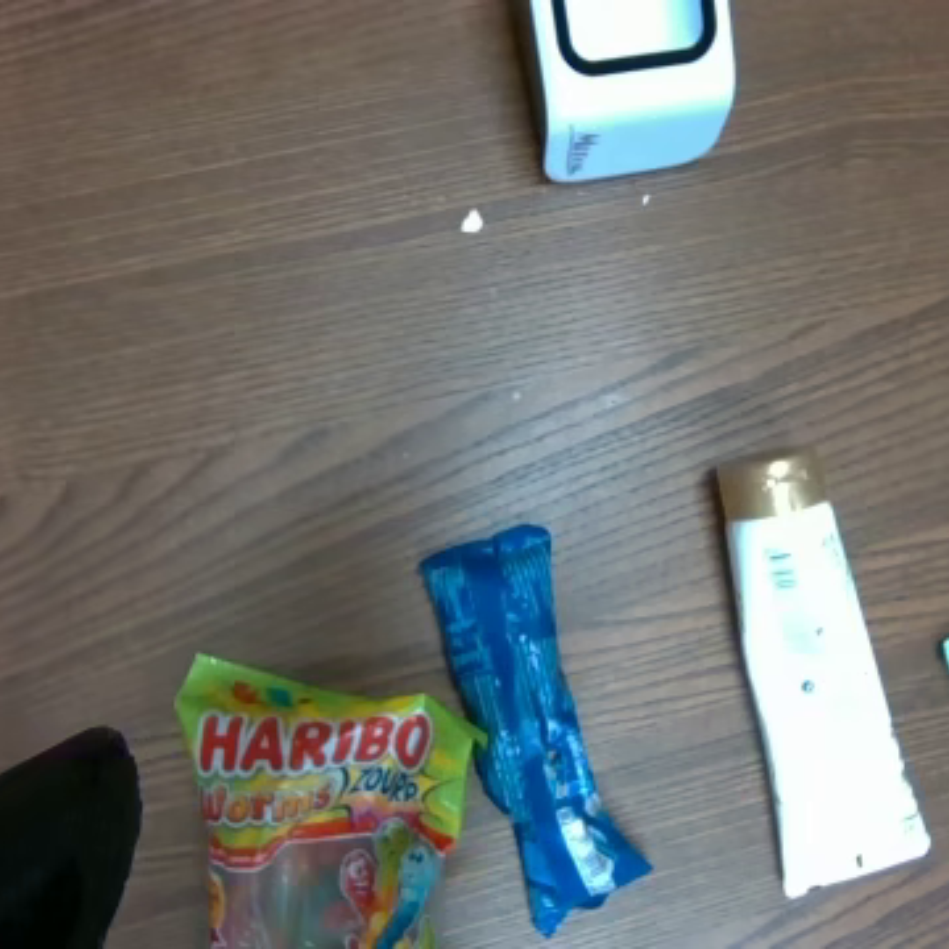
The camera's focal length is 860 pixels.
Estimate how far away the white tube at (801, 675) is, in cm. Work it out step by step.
Physical size ~ 21.5 cm
Edges: (739, 461), (860, 876)
Size in pixels = sqrt((860 - 739)**2 + (876 - 461)**2) = 432 px
Depth = focal length * physical size / size in pixels = 860 * 21.5 / 432 = 42.8 cm
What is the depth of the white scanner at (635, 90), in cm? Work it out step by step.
Physical size ~ 8.9 cm
Edges: (539, 90), (734, 90)
Size in pixels = 734 - 539 = 195 px
Depth = focal length * physical size / size in pixels = 860 * 8.9 / 195 = 39.3 cm
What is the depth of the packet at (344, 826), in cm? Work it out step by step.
Physical size ~ 10.9 cm
Edges: (201, 800), (453, 846)
Size in pixels = sqrt((453 - 201)**2 + (846 - 800)**2) = 256 px
Depth = focal length * physical size / size in pixels = 860 * 10.9 / 256 = 36.6 cm
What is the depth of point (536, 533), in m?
0.41
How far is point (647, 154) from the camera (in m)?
0.42
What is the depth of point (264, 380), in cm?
40.7
